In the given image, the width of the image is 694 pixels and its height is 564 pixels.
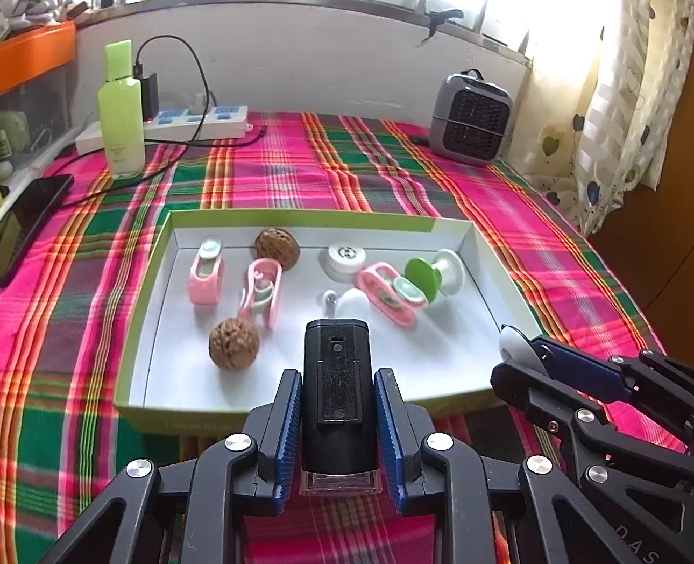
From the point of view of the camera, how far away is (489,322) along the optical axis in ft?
0.766

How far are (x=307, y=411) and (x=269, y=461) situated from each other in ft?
0.108

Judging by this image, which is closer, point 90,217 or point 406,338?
point 406,338

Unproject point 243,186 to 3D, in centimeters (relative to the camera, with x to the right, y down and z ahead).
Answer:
(-10.1, -9.4, 30.4)

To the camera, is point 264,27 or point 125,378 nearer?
point 125,378

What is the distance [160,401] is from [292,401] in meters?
0.099

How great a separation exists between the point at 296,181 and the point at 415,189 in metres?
0.131

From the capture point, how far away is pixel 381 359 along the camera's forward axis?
19.6 cm

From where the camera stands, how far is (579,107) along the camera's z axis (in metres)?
0.535

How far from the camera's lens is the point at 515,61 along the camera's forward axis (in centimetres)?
56.4

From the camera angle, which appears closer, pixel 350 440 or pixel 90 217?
pixel 350 440

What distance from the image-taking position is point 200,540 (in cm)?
4.4

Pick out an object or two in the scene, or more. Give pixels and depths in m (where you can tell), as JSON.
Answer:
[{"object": "phone", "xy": [19, 230]}, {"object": "small grey heater", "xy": [471, 120], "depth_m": 0.413}, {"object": "orange tray", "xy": [2, 63]}, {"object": "black rectangular block", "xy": [337, 386], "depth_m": 0.108}, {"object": "white cap", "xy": [346, 257], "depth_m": 0.226}, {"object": "shallow green-rimmed white box", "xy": [304, 217], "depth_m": 0.234}]

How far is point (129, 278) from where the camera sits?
20.4cm

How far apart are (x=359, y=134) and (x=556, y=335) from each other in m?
0.381

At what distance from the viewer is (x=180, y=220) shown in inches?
8.38

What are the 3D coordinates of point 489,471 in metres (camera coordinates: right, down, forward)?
(0.036, 0.047, 0.068)

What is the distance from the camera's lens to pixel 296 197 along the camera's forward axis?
0.305m
